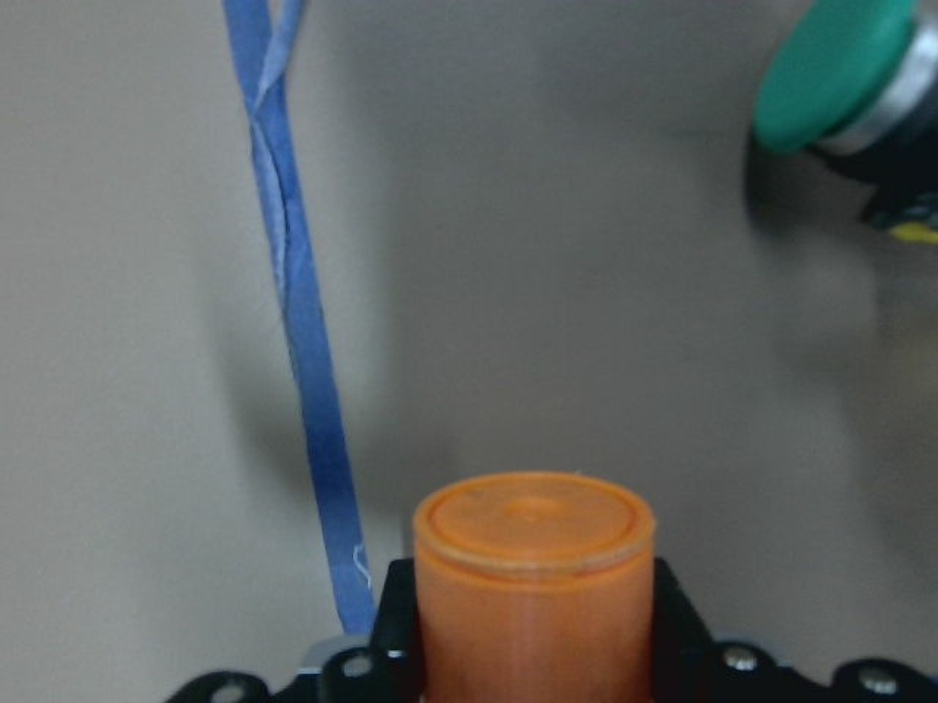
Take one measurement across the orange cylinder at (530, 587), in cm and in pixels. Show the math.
Physical size ≈ 4.4 cm
Edges: (416, 587), (652, 587)
Apparent size = 652 − 416 = 236 px
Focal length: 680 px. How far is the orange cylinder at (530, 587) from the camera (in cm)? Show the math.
Distance = focal length × physical size / apparent size = 680 × 4.4 / 236 = 12.7 cm
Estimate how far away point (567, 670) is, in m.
0.117
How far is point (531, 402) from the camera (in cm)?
18.8
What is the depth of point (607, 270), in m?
0.183
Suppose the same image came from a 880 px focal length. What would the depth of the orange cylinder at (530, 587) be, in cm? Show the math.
Distance = focal length × physical size / apparent size = 880 × 4.4 / 236 = 16.4 cm
